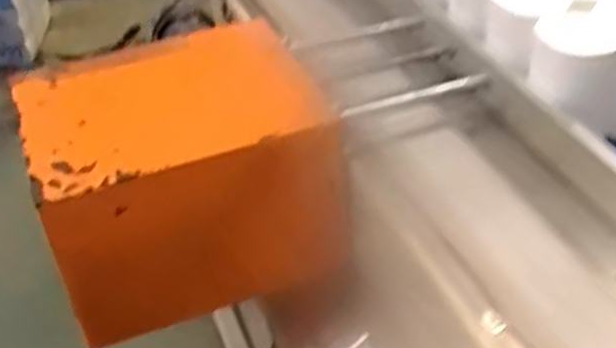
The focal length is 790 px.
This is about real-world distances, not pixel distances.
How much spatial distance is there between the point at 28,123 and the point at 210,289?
266 mm

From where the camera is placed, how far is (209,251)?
33.98 inches

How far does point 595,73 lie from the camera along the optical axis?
807mm

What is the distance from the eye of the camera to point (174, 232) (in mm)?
833

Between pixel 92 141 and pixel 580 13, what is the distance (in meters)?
0.539

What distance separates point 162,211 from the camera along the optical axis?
812mm

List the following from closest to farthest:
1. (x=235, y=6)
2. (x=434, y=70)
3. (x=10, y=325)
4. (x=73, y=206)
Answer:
1. (x=73, y=206)
2. (x=434, y=70)
3. (x=235, y=6)
4. (x=10, y=325)

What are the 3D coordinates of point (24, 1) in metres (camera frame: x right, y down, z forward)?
(-0.955, -0.581, 2.699)

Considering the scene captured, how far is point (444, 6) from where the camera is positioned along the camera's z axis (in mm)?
1002

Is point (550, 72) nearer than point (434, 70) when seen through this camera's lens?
Yes

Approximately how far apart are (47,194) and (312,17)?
622mm

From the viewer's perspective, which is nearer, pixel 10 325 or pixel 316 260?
pixel 316 260

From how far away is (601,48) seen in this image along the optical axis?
2.599 feet

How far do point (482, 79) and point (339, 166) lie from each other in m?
0.202

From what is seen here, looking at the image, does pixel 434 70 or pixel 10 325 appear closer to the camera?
pixel 434 70

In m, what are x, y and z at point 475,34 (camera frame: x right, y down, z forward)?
(0.199, -0.165, 0.933)

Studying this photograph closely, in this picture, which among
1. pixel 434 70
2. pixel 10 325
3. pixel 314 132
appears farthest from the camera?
pixel 10 325

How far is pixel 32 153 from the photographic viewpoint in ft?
2.688

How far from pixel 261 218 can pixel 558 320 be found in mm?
331

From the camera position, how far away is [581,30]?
81.9cm

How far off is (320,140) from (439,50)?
23.5 centimetres

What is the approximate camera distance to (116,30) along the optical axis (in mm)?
2843

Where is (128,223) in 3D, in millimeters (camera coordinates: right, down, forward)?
(-180, 49, 800)
